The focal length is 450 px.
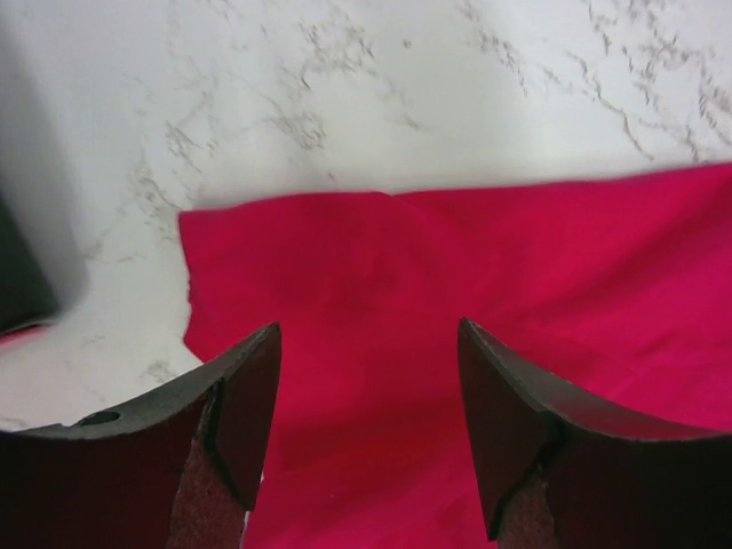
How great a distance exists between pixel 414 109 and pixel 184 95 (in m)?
0.118

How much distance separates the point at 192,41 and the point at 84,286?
141 mm

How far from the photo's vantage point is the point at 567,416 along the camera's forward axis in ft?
0.238

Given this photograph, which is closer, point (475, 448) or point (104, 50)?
point (475, 448)

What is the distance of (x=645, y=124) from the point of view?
22.5cm

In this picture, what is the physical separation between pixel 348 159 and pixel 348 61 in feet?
0.162

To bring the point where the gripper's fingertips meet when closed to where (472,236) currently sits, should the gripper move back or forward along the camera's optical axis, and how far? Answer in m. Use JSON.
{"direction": "forward", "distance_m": 0.078}

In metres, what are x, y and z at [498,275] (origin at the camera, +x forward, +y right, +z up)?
(0.228, 0.064, 0.001)

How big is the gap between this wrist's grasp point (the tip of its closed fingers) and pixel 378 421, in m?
0.109

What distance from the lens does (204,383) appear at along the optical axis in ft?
0.302

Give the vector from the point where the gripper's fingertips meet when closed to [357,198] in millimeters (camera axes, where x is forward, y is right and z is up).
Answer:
(75, -6, 57)

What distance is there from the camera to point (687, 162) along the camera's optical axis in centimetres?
22.6

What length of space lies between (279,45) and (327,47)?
2.4 centimetres

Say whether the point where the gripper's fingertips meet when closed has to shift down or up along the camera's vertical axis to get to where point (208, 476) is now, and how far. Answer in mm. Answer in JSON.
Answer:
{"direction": "down", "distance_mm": 19}

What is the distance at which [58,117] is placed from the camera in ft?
0.758

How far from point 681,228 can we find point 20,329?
31.8cm

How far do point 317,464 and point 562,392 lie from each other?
0.181 meters

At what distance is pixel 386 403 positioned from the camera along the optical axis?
0.781 ft

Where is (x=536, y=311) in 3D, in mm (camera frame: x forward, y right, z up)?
(228, 84, -18)

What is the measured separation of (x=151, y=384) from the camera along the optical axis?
0.241 m

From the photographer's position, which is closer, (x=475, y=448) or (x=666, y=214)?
(x=475, y=448)

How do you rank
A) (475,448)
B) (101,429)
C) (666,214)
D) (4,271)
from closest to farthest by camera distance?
(101,429) → (475,448) → (4,271) → (666,214)

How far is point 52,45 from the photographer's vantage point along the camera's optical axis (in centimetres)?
22.8

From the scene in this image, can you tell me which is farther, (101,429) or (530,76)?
(530,76)

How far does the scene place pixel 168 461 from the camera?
0.068 m

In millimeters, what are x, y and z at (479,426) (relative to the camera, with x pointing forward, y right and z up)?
(119, 28, -40)

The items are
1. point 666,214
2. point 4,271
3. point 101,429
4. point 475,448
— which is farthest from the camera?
point 666,214
